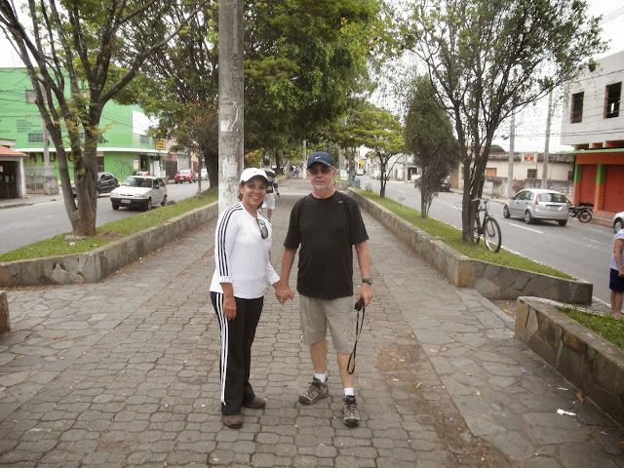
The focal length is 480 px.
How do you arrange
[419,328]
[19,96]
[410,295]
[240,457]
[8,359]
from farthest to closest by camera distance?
1. [19,96]
2. [410,295]
3. [419,328]
4. [8,359]
5. [240,457]

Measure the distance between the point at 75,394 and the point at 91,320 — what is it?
1.91 meters

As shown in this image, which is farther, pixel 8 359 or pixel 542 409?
pixel 8 359

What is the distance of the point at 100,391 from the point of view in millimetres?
3879

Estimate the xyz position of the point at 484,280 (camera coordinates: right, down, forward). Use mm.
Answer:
(2655, 714, 7426)

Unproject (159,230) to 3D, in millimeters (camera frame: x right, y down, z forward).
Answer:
(-3281, -73, 10352)

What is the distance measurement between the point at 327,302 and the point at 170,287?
422cm

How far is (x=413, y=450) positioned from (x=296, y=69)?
635 inches

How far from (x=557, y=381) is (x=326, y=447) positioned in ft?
7.50

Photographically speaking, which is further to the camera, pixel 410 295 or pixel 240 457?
pixel 410 295

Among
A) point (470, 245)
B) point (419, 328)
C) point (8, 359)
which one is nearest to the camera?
point (8, 359)

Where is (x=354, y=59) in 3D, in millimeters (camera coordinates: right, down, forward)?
(1751, -7186, 19875)

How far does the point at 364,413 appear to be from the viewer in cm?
368

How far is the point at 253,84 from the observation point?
18859 millimetres

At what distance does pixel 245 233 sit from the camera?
11.1ft

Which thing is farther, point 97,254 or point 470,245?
point 470,245

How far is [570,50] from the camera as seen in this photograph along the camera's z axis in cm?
866

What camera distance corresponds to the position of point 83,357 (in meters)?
4.56

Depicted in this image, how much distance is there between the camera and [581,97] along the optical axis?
26.2m

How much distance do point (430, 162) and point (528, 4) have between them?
8.01 metres

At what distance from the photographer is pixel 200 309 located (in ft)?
20.1

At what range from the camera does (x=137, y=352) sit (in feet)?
15.4

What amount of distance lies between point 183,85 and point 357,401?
19.4 m
